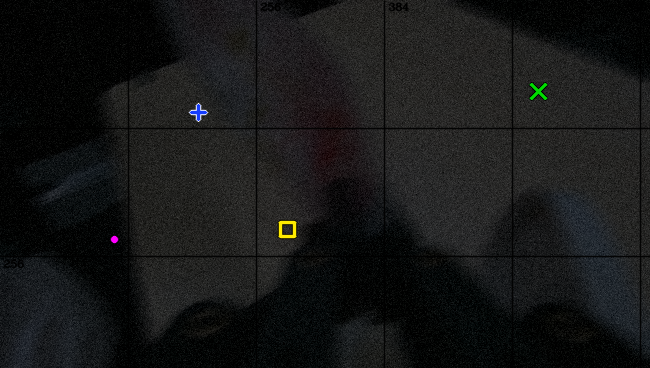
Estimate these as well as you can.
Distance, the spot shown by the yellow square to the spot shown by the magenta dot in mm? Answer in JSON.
{"result_mm": 258}
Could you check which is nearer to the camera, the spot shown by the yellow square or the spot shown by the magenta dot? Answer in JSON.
{"result": "spot shown by the yellow square"}
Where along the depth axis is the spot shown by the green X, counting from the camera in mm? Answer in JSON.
{"result_mm": 408}
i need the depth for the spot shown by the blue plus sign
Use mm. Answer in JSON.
{"result_mm": 459}
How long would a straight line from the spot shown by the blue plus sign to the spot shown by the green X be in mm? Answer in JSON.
{"result_mm": 441}
